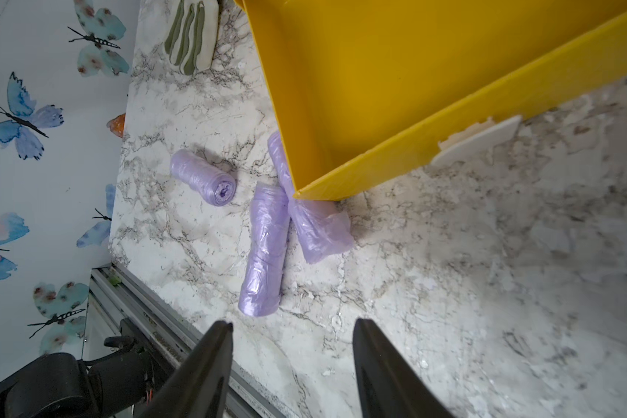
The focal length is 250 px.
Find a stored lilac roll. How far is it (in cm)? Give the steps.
Location: (214, 183)
Edge pixels: (194, 190), (209, 164)
Size in the image = √((209 − 194)² + (190 − 164)²) = 30 px
Actual size ≈ 3.1 cm
Distance = focal length × actual size / size in the image = 250 × 3.1 / 30 = 25.8 cm
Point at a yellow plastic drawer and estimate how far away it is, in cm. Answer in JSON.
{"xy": [398, 65], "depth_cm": 17.8}
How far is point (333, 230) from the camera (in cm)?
16.9
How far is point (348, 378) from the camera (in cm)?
18.9
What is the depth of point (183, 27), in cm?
35.9
